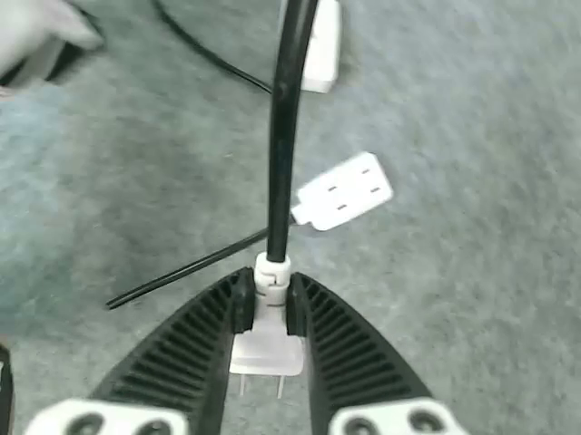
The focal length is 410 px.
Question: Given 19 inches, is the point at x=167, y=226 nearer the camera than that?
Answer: Yes

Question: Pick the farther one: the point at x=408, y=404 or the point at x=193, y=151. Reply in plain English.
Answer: From the camera's viewpoint, the farther of the point at x=408, y=404 and the point at x=193, y=151 is the point at x=193, y=151.

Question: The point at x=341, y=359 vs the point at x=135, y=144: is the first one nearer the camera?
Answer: Yes

